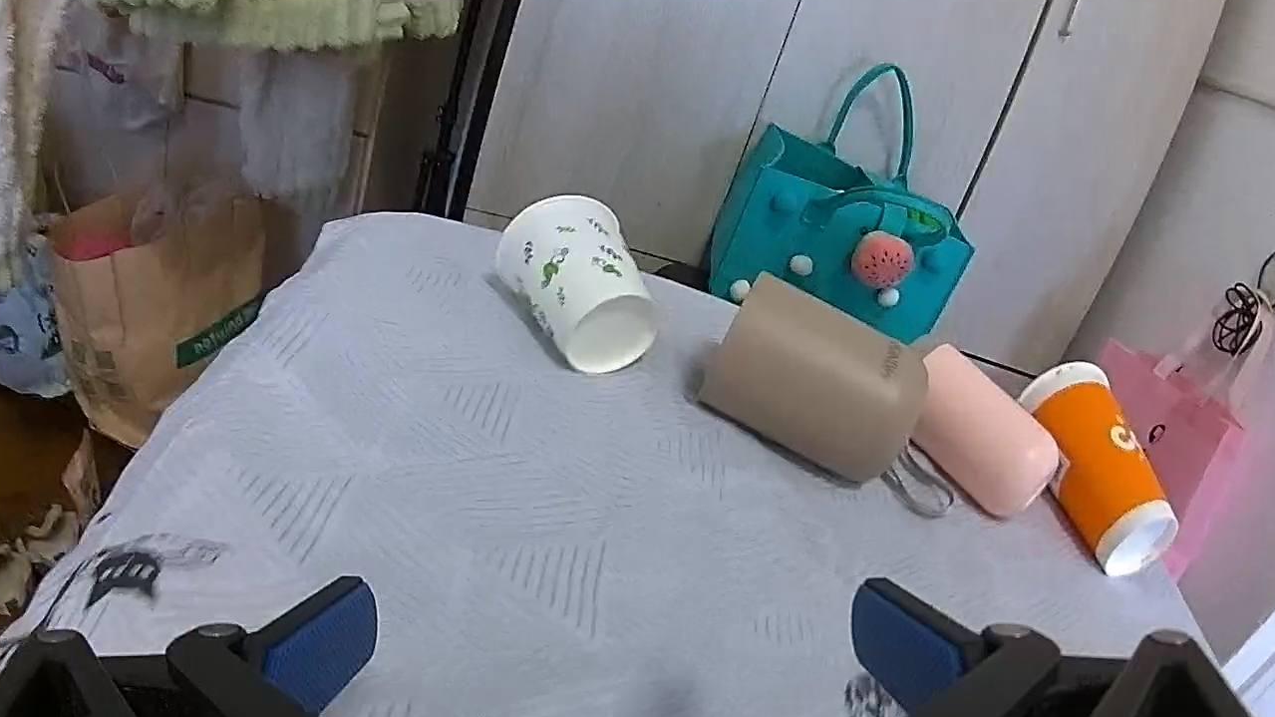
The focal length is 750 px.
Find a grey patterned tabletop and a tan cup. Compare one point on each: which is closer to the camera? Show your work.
Grey patterned tabletop: at (558, 514), depth ≈ 29.0 cm
Tan cup: at (812, 391), depth ≈ 34.8 cm
Depths: 29.0 < 34.8
Answer: grey patterned tabletop
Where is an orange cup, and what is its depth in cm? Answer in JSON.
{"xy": [1102, 484], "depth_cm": 39.5}
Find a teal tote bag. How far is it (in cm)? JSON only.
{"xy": [847, 244], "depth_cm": 81.9}
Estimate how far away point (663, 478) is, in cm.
33.1
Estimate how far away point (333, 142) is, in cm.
93.5
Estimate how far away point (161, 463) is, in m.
0.236
